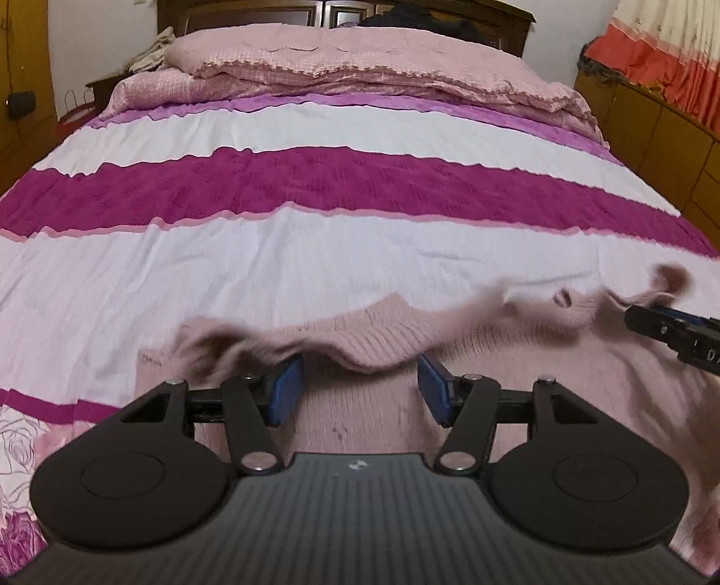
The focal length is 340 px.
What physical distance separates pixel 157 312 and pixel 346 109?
590mm

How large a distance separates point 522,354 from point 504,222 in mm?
219

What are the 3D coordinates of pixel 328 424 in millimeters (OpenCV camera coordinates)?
(-15, 68, 153)

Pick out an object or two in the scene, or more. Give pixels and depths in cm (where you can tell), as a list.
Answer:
- folded pink blanket (360, 63): 75.1 cm
- striped bedspread (315, 252): 28.0 cm
- wooden cabinet (653, 131)
- floral band (18, 450)
- pale pink knit sweater (518, 360): 18.2 cm

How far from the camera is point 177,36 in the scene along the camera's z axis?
4.004ft

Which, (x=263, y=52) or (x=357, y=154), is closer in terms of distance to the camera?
(x=357, y=154)

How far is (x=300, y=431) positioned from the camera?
14.9 cm

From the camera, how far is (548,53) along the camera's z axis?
1533 mm

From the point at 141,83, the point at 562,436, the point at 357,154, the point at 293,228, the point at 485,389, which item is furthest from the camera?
the point at 141,83

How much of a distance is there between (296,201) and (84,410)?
27.6 cm

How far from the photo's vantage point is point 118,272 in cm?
24.3

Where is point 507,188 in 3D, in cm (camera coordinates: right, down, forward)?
(21.3, -13.7, 44.1)

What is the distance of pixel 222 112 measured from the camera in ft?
1.999

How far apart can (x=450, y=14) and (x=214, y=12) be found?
1263mm

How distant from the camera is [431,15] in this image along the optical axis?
1334mm

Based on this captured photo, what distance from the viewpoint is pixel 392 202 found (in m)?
0.362

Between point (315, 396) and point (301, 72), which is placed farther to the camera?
point (301, 72)

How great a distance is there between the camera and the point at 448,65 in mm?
870
